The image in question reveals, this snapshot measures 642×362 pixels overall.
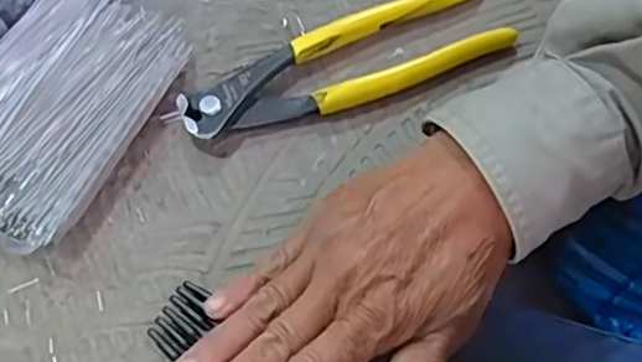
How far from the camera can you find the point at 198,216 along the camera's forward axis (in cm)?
32.6

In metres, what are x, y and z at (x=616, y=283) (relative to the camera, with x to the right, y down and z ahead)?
(0.420, 0.145, 0.962)

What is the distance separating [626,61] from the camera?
10.40 inches

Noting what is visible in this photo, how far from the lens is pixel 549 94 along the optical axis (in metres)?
0.278

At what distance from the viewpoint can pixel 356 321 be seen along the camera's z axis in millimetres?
264

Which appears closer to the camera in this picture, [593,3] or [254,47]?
[593,3]

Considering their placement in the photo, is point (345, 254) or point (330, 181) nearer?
point (345, 254)

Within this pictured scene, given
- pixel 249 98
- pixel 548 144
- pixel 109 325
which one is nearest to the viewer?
pixel 548 144

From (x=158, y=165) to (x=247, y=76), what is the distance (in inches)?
2.39

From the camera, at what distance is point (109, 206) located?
1.088 feet

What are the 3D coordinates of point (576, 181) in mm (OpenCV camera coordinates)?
(100, 0, 268)

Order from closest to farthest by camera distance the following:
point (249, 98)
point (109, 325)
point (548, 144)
point (548, 144)
point (109, 325)
point (249, 98)

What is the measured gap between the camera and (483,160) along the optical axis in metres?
0.269

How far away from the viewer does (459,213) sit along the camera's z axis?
0.888 ft

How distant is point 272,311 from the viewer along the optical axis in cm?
28.4

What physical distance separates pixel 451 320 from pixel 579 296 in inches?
32.29

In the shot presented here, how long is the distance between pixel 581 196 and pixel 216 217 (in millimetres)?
162

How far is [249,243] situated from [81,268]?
0.251ft

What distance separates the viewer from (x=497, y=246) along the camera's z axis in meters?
0.274

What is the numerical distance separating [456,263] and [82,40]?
214mm

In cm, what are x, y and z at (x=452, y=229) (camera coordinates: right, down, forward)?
(5.2, 1.9, 26.9)

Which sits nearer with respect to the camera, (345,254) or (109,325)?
(345,254)

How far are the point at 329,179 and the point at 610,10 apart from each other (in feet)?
0.465
